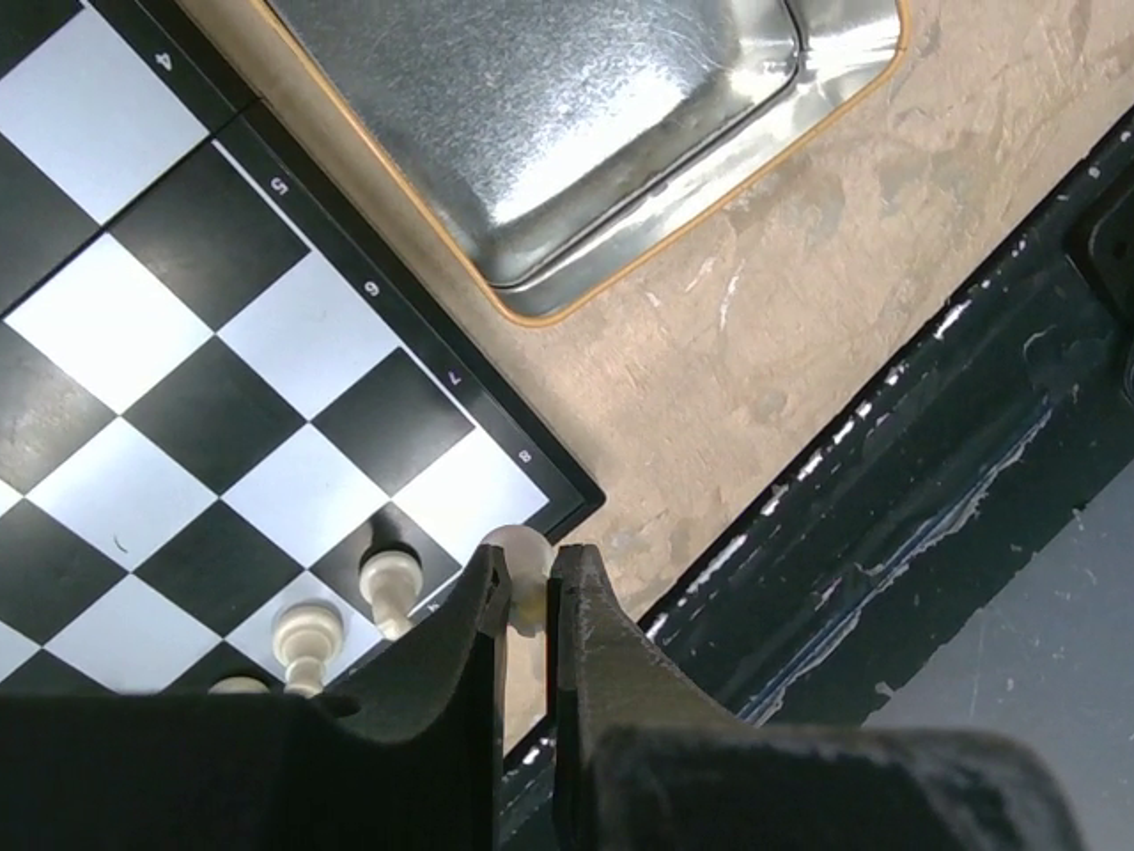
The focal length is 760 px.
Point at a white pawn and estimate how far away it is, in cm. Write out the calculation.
Position in the image: (390, 580)
Edges: (362, 594), (419, 594)
Apparent size = 419 − 362 = 57 px
Physical size ≈ 1.7 cm
Depth = focal length × physical size / apparent size = 760 × 1.7 / 57 = 22.7 cm
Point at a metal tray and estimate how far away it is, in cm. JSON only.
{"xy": [567, 119], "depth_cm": 20.1}
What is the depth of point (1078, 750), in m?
0.360
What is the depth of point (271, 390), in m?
0.194
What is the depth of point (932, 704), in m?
0.320
